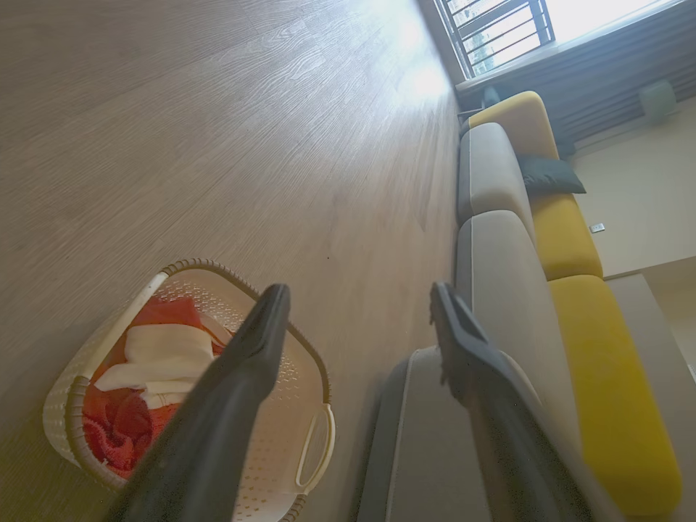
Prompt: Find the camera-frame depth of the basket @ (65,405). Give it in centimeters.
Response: Roughly 28.7 centimeters.

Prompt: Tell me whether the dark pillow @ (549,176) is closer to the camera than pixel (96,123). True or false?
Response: False.

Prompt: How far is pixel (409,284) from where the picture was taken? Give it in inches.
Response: Roughly 48.1 inches.

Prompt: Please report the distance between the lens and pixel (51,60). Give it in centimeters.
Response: Roughly 47.5 centimeters.

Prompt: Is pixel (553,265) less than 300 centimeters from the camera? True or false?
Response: True.

